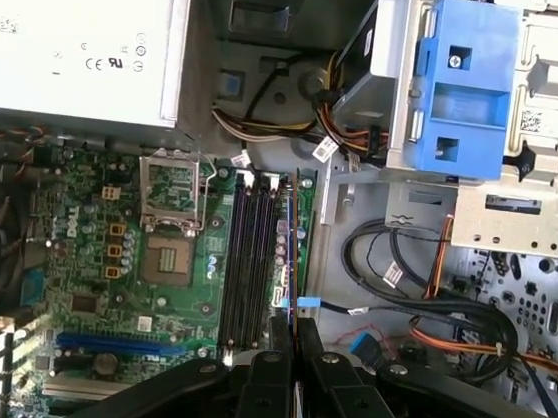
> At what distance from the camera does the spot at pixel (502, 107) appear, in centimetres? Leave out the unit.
19.1
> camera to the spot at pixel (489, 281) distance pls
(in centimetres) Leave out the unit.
33.0
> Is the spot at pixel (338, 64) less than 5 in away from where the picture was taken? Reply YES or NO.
NO
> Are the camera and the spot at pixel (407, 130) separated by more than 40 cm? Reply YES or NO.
NO
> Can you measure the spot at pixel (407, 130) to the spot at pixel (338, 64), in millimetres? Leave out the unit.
119
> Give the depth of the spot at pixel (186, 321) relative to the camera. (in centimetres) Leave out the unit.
34.0
